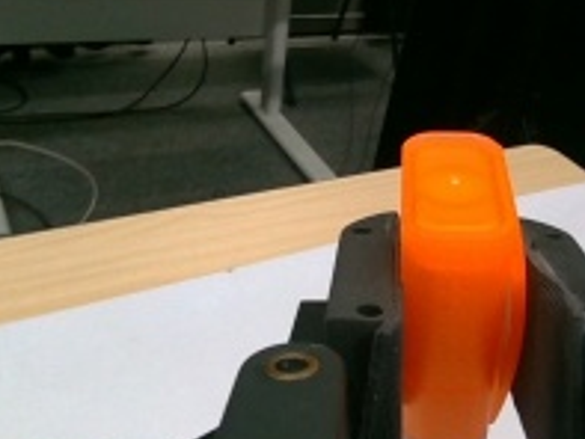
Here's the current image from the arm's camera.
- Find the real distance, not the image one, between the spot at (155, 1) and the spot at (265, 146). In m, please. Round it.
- 0.4 m
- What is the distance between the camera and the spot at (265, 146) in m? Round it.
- 1.8 m
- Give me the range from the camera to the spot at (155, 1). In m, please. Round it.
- 1.6 m
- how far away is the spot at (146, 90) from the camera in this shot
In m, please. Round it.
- 2.0 m
